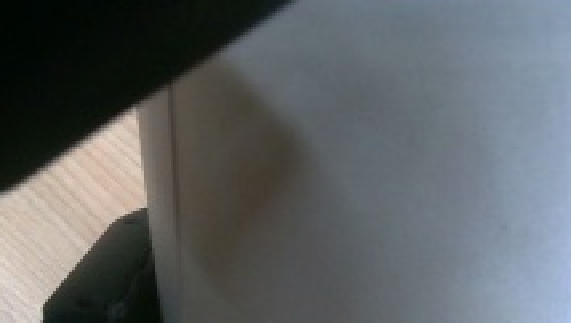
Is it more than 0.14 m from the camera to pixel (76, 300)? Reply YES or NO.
NO
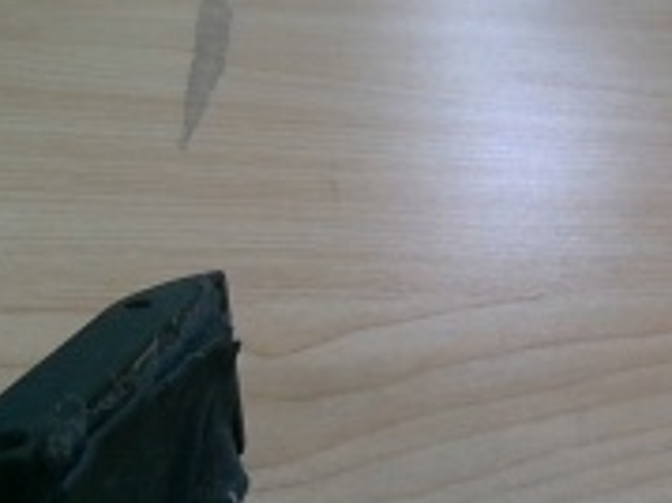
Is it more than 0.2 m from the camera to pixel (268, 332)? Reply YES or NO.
NO
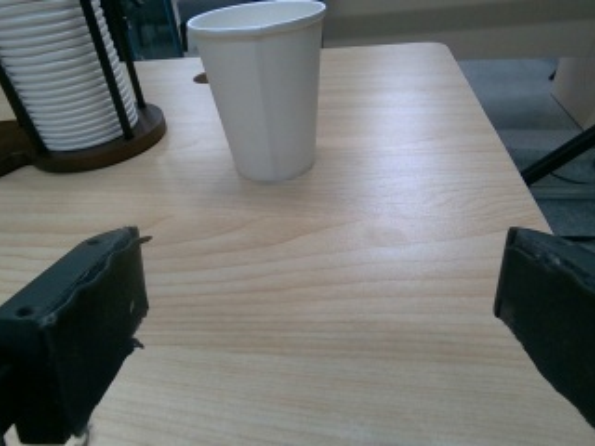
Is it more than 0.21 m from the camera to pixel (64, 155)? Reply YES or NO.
YES
